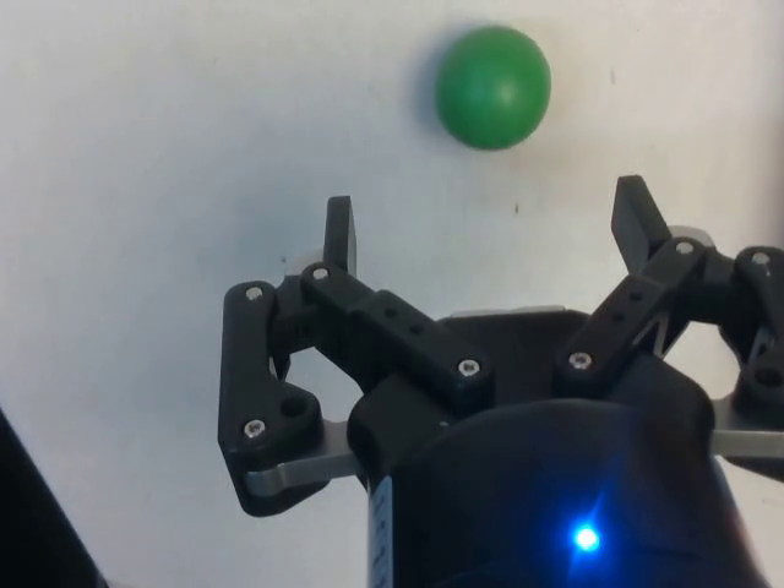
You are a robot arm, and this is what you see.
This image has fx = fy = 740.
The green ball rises 4.5 cm from the table.
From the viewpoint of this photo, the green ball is 25.8 cm away.
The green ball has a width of 4.0 cm.
